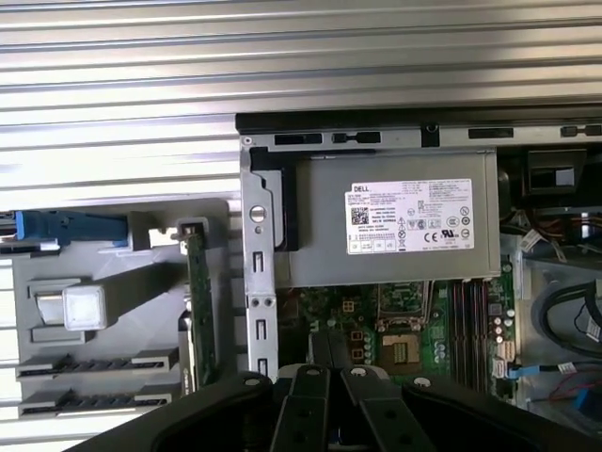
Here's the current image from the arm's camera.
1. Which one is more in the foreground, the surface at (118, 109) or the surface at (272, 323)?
the surface at (272, 323)
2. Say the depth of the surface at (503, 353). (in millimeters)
360 mm
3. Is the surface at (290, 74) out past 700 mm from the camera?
no
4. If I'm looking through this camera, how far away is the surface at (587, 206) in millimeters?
272 mm
